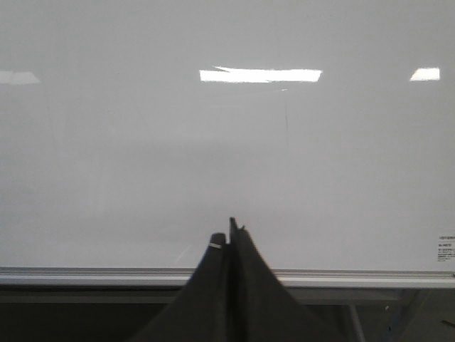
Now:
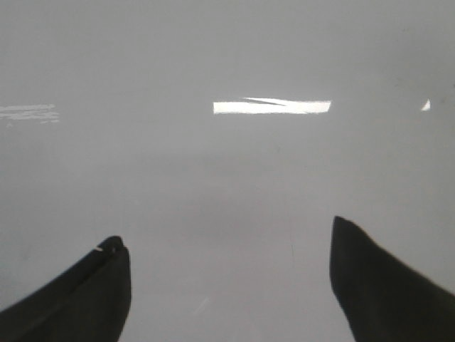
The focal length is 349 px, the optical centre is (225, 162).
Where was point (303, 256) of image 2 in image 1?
[299, 132]
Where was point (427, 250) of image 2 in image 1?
[446, 124]
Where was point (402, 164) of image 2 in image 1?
[422, 15]
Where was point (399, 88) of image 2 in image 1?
out of view
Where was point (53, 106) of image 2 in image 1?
out of view
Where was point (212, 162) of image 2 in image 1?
[190, 10]
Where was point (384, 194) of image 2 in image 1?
[399, 53]
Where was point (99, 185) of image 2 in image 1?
[47, 39]
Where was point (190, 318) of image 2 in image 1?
[163, 207]
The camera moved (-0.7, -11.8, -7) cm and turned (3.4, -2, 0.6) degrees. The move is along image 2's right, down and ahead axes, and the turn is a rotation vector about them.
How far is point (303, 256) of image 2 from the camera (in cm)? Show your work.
Match in image 1: (299, 132)
Lens distortion: small
With the camera's turn undone = (299, 132) rotated by (-3.4, 2, -0.6) degrees = (311, 152)
Parallax in y = 152 - 256 = -104 px
Pixels from centre = 152 - 162 = -10 px
Depth = (focal length × move down - pixels from centre × move ahead) / parallax = (349 × (-11.8) - (-10) × (-7)) / (-104) = (-4118.2 - 70) / (-104) = -4188.2 / (-104) = 40.3 cm
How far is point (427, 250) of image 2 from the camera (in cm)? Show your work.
Match in image 1: (446, 124)
Lens distortion: small
With the camera's turn undone = (446, 124) rotated by (-3.4, 2, -0.6) degrees = (462, 142)
Parallax in y = 142 - 250 = -108 px
Pixels from centre = 142 - 162 = -20 px
Depth = (focal length × move down - pixels from centre × move ahead) / parallax = (349 × (-11.8) - (-20) × (-7)) / (-108) = (-4118.2 - 140) / (-108) = -4258.2 / (-108) = 39.4 cm
